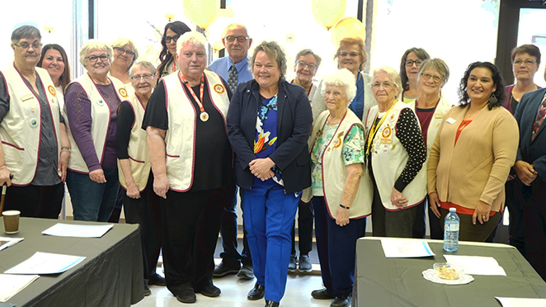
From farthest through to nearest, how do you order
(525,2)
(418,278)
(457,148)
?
(525,2)
(457,148)
(418,278)

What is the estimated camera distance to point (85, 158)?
2985mm

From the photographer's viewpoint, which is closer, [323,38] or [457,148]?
[457,148]

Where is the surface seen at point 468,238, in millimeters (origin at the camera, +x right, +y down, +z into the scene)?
(1067, 462, 2486)

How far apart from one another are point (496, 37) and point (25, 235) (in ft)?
14.5

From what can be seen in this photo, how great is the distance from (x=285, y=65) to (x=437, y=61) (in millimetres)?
911

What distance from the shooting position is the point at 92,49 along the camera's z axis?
3.05m

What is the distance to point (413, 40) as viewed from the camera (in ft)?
15.6

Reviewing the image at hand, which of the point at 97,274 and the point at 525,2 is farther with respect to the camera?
the point at 525,2

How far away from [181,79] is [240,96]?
39cm

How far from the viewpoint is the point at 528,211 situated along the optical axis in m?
2.95

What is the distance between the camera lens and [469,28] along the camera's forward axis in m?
4.63

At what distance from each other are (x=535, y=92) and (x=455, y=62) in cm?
183

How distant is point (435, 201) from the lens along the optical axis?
107 inches

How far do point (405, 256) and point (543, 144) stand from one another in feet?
5.04

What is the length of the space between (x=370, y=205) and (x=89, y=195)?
1857 mm

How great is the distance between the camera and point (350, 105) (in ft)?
10.6

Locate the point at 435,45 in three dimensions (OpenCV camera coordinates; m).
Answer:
(1.69, -1.11, 4.73)

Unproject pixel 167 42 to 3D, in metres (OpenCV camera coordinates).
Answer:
(-0.79, -0.83, 3.45)

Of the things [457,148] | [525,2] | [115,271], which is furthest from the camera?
[525,2]

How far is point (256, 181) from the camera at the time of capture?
278cm

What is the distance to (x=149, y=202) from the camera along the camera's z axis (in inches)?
120

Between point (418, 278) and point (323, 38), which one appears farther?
point (323, 38)
